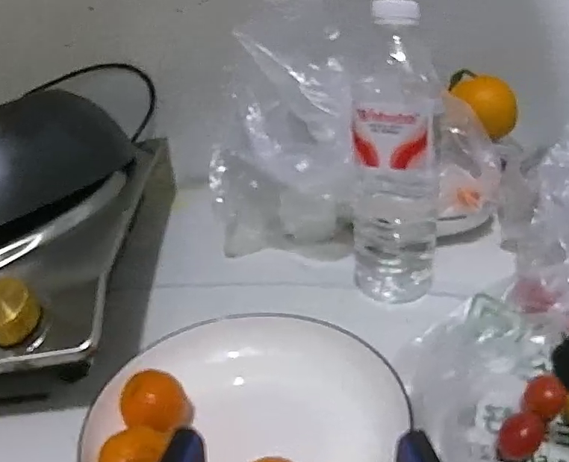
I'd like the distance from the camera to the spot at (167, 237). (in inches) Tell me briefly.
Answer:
The spot at (167, 237) has a depth from the camera of 19.5 inches.
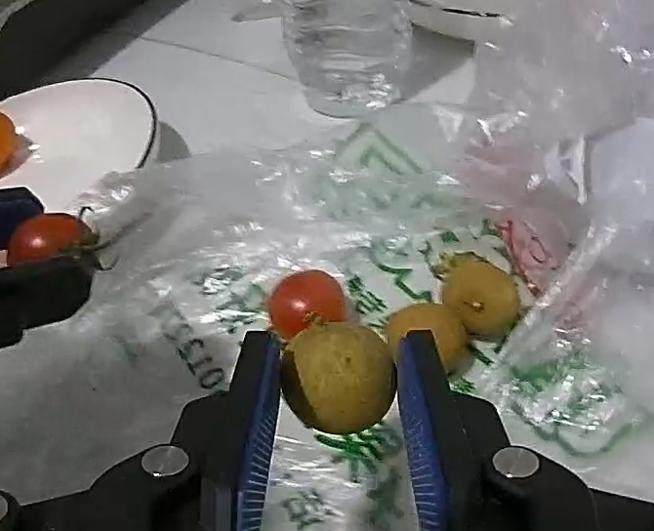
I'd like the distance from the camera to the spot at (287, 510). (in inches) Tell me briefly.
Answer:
The spot at (287, 510) has a depth from the camera of 6.8 inches.
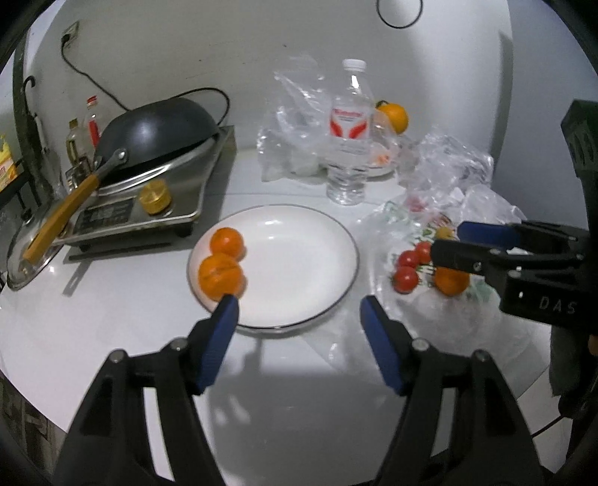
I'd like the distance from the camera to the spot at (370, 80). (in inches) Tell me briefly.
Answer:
The spot at (370, 80) has a depth from the camera of 19.9 inches.
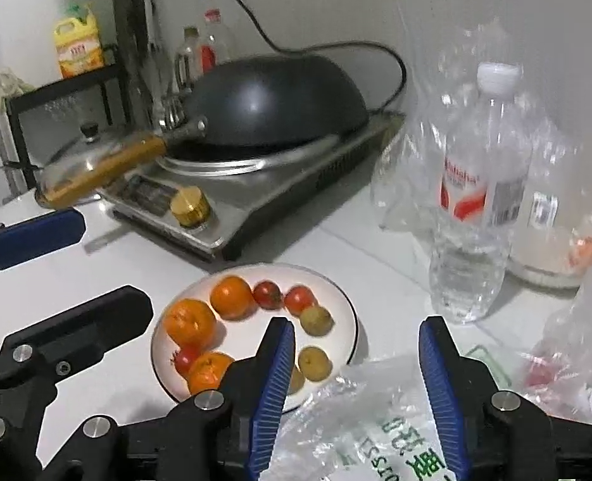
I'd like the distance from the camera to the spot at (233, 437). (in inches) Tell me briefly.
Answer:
The spot at (233, 437) has a depth from the camera of 2.9 inches.
